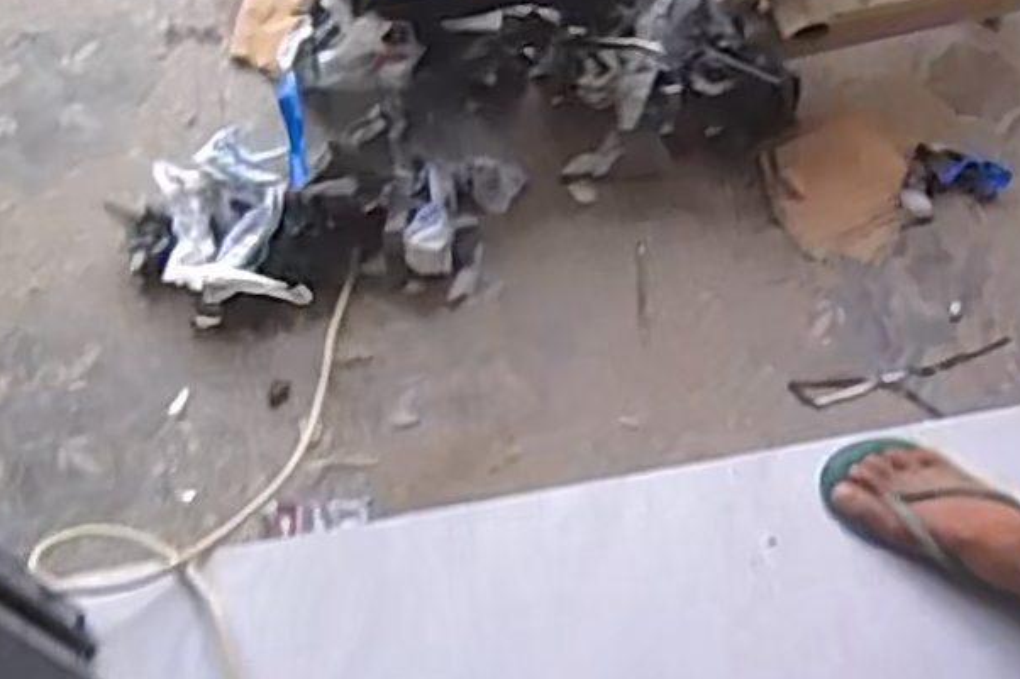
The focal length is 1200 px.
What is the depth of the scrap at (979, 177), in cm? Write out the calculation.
Edges: (937, 169), (1009, 187)
Physical size ≈ 8.9 cm
Apparent size = √((1009 - 937)² + (187 - 169)²) = 74 px
Depth = focal length · physical size / apparent size = 1200 · 8.9 / 74 = 144.3 cm
